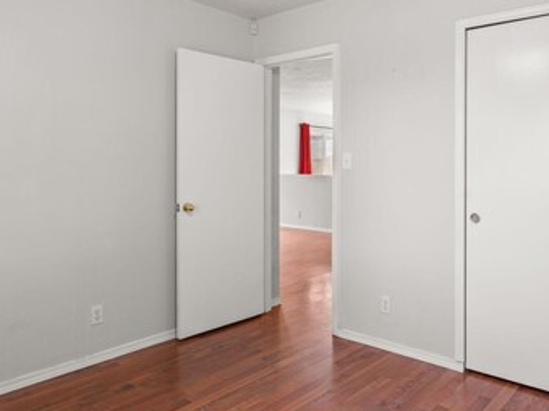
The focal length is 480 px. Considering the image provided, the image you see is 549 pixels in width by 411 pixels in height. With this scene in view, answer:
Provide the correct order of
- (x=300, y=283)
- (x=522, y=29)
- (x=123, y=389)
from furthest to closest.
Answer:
(x=300, y=283) > (x=123, y=389) > (x=522, y=29)

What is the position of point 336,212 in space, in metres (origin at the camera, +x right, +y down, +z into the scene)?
(0.45, 0.04, 3.44)

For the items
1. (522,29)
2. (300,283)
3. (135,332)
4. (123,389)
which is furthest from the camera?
(300,283)

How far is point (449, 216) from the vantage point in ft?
9.20

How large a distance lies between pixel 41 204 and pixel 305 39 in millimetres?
2048

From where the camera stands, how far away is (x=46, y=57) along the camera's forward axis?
2.93 metres

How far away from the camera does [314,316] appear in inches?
157

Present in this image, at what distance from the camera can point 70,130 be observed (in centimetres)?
306

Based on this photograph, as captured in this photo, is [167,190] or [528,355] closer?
[528,355]

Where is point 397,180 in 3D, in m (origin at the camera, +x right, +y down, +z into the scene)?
(0.81, -0.17, 3.05)

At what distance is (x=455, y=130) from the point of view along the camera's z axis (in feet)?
8.83

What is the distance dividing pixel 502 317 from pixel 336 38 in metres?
2.14

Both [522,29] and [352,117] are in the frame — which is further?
[352,117]

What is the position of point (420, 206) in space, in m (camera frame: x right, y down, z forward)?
(0.92, 0.00, 2.94)

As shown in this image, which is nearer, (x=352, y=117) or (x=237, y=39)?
(x=352, y=117)

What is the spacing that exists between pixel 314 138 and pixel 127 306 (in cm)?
658

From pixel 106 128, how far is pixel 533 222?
2.63m

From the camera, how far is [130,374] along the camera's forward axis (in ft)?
10.2

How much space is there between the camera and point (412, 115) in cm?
292

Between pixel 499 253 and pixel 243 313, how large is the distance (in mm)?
2053

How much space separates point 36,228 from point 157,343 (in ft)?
3.76

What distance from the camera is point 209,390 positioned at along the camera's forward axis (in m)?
2.82

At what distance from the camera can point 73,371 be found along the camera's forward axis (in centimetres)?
319
